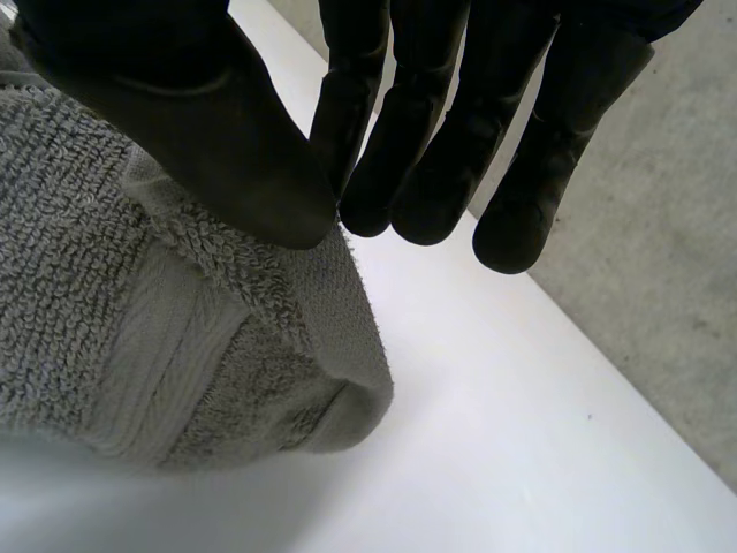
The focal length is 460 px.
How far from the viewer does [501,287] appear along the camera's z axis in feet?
1.707

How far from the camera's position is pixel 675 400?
21.38 inches

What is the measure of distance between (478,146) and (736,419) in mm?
590

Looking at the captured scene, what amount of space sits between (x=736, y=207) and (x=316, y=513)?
1.802ft

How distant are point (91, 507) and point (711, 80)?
647mm

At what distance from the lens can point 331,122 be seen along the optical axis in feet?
0.455

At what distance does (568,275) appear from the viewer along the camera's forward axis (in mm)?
599

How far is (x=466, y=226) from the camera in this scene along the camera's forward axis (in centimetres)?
61.4

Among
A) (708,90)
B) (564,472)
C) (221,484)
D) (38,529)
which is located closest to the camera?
(38,529)

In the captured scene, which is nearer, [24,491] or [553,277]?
[24,491]

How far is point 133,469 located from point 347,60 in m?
0.157

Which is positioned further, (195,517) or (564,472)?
(564,472)

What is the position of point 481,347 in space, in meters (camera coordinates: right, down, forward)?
(0.098, 0.062, 0.380)

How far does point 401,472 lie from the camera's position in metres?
0.235

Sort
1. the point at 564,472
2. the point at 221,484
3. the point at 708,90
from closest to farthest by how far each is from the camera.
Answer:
the point at 221,484
the point at 564,472
the point at 708,90

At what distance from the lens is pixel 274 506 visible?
18.4 cm

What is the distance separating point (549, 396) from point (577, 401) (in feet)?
0.164

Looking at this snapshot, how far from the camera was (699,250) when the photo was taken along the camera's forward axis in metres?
0.514

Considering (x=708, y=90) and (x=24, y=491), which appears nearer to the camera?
(x=24, y=491)

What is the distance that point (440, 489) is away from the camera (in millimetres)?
242

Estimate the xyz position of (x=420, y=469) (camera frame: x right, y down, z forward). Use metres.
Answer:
(0.030, 0.106, 0.244)

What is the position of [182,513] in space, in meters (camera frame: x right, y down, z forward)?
(-0.066, 0.087, 0.163)

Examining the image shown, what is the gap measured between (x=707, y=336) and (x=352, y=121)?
0.564 m
